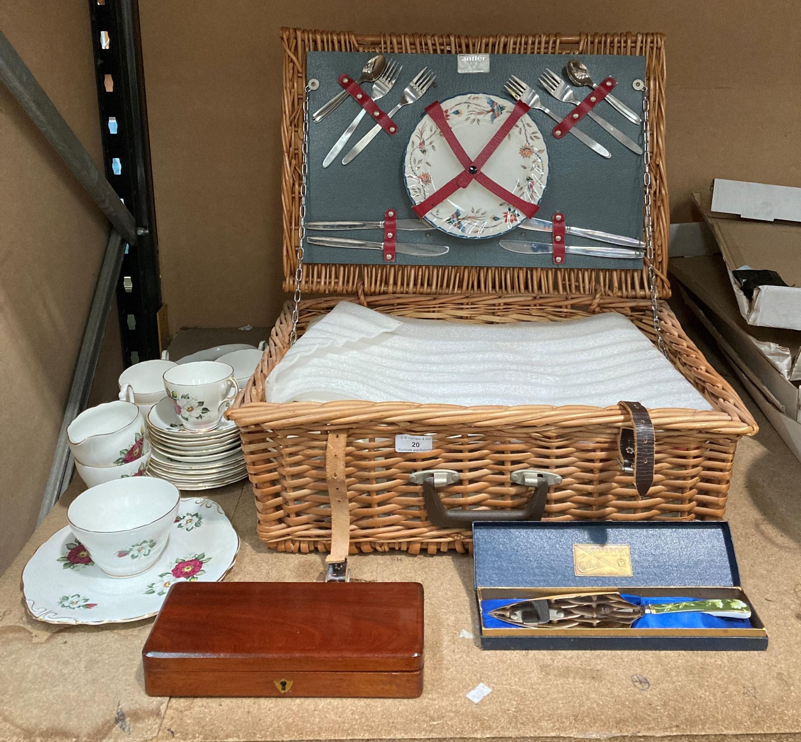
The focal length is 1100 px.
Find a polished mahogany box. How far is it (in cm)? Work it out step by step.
Location: (286, 642)
Edges: (144, 647), (420, 637)
Span in the image = √((420 - 144)² + (647 - 637)²) = 276 px
Physical span ≈ 26.1 cm
Depth = focal length · physical span / span in the image = 1100 · 26.1 / 276 = 104.0 cm
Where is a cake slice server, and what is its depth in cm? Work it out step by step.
Location: (633, 612)
Edges: (489, 612), (748, 607)
Span in the image = √((748 - 489)² + (612 - 607)²) = 259 px
Physical span ≈ 25.9 cm
Depth = focal length · physical span / span in the image = 1100 · 25.9 / 259 = 110.0 cm
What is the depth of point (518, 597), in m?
1.107
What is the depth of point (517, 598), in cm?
110.7
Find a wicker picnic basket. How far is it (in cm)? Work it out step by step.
Location: (476, 430)
Edges: (235, 401), (696, 349)
Span in the image = √((696 - 235)² + (401 - 349)²) = 464 px
Physical span ≈ 49.1 cm
Depth = focal length · physical span / span in the image = 1100 · 49.1 / 464 = 116.4 cm
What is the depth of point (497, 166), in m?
1.437
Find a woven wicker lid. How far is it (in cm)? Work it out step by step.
Location: (470, 275)
Edges: (284, 160), (666, 185)
Span in the image = √((666 - 284)² + (185 - 160)²) = 383 px
Physical span ≈ 50.3 cm
Depth = focal length · physical span / span in the image = 1100 · 50.3 / 383 = 144.5 cm
